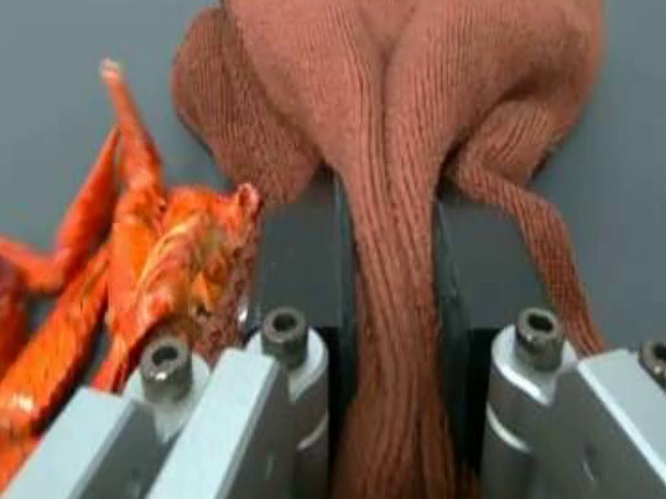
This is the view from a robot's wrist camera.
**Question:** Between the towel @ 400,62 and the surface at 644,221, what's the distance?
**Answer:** About 0.089 m apart.

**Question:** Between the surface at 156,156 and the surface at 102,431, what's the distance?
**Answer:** About 0.110 m apart.

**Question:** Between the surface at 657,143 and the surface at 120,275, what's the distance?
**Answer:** About 0.168 m apart.

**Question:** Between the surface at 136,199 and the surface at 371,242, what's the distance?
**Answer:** About 0.079 m apart.

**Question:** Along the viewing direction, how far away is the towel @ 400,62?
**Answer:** The camera is 0.137 m from the towel @ 400,62.

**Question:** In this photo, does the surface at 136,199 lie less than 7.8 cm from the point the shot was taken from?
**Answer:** no

